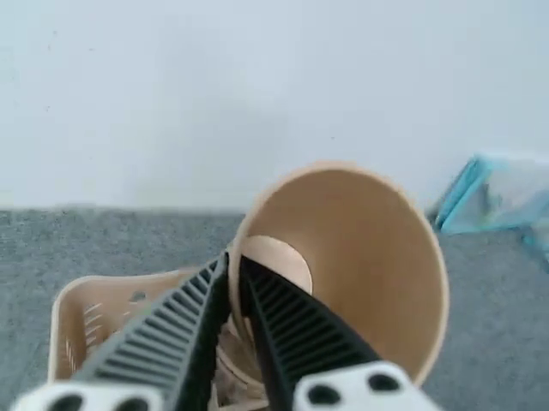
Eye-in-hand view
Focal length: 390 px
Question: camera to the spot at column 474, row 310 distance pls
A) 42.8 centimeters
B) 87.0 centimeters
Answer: A

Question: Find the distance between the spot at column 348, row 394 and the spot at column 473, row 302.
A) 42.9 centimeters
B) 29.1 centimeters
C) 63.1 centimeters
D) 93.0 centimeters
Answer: A

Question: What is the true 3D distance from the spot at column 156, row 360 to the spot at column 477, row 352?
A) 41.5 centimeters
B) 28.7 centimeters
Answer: A

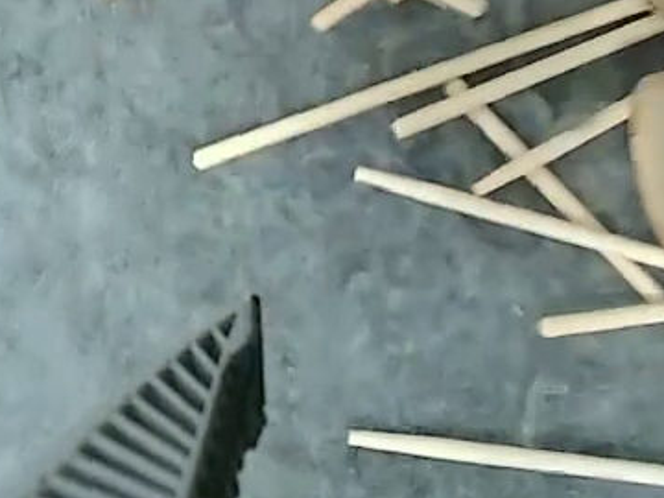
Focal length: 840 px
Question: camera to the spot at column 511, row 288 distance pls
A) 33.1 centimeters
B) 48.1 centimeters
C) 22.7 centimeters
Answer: C

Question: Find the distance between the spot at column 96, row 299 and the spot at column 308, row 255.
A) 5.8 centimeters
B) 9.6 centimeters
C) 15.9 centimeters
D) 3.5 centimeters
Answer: A

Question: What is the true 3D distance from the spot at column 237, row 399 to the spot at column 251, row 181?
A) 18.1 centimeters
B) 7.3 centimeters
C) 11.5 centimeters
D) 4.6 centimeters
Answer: C

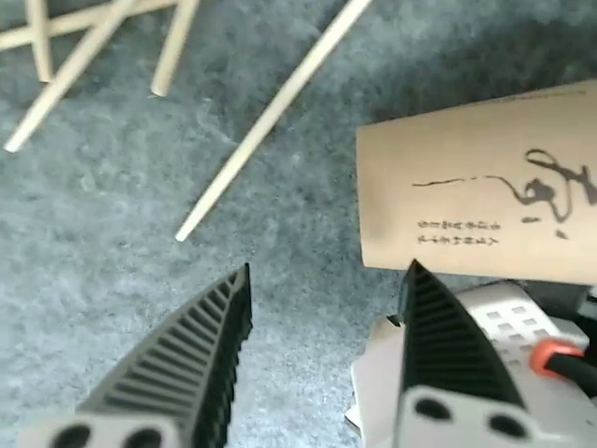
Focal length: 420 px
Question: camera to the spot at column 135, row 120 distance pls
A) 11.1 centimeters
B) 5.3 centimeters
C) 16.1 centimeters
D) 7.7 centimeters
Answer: C

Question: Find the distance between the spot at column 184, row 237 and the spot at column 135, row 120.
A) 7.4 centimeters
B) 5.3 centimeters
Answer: B

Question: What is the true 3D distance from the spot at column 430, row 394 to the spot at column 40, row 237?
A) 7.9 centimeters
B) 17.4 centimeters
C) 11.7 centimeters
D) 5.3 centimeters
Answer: B

